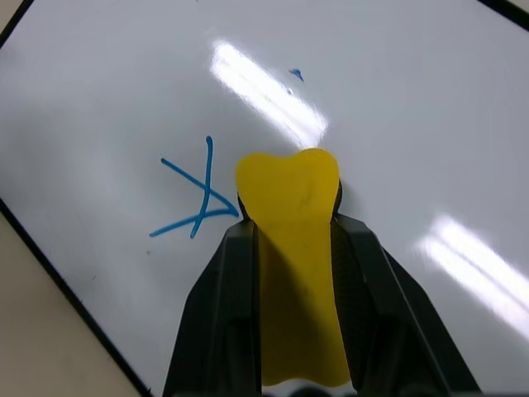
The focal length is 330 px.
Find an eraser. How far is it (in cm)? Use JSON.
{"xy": [293, 249], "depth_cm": 9.2}
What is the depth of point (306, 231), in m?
0.09
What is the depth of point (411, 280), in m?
0.07
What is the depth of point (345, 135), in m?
0.12
